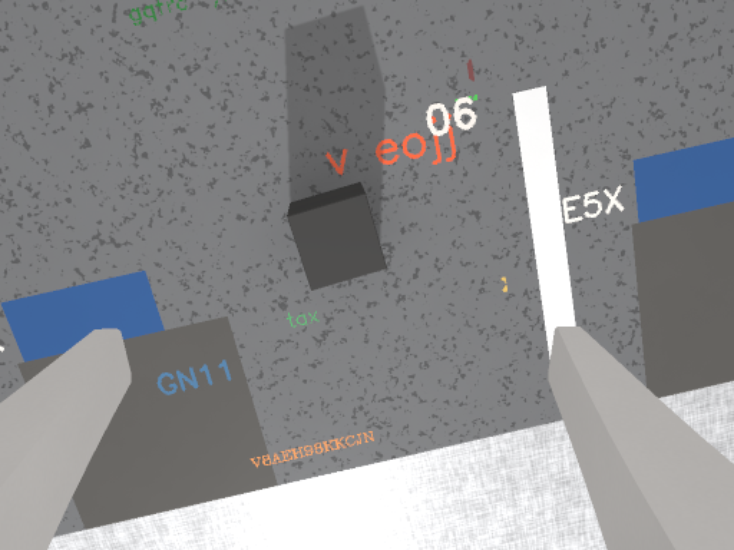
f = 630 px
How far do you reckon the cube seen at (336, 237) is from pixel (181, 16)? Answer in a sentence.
The segment joining the cube seen at (336, 237) and pixel (181, 16) has a length of 0.142 m.
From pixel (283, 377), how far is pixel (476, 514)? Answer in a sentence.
A straight line from pixel (283, 377) to pixel (476, 514) would be 1.260 m long.
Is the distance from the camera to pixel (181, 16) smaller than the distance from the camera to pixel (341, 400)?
Yes
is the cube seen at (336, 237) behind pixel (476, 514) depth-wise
No
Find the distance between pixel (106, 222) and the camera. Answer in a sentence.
The estimated depth of pixel (106, 222) from the camera is 0.360 m.
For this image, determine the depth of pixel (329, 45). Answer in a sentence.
The camera is separated from pixel (329, 45) by 0.342 m.
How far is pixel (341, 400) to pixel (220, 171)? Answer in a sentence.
Pixel (341, 400) and pixel (220, 171) are 0.160 m apart.
